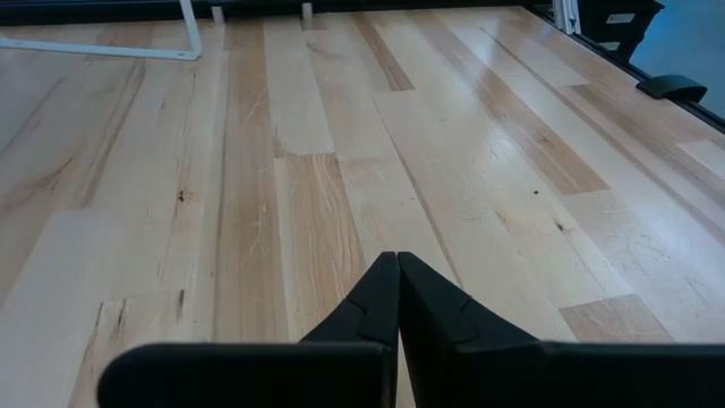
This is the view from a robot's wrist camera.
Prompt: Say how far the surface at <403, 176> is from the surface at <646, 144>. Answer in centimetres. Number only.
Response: 20.0

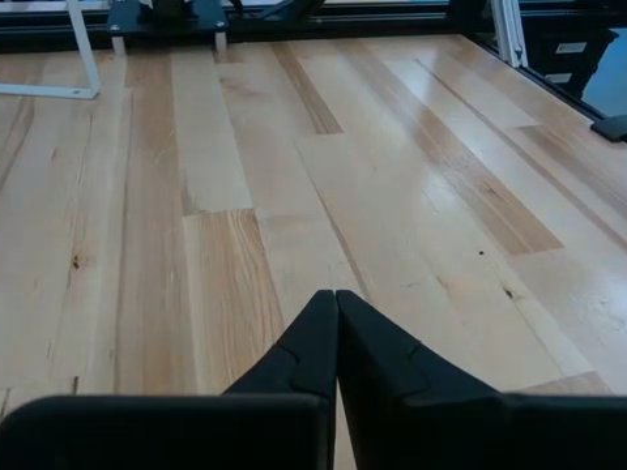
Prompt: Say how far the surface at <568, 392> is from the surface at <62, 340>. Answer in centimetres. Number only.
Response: 23.0

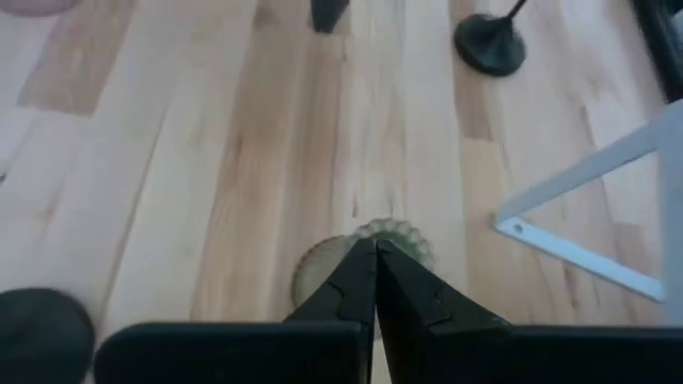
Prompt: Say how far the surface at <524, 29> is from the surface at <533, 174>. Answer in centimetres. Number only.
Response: 16.6

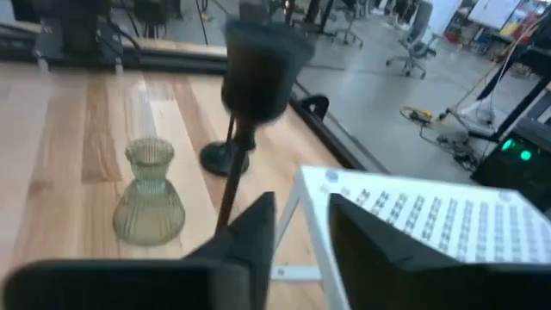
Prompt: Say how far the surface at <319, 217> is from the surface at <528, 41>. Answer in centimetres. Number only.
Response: 337.5

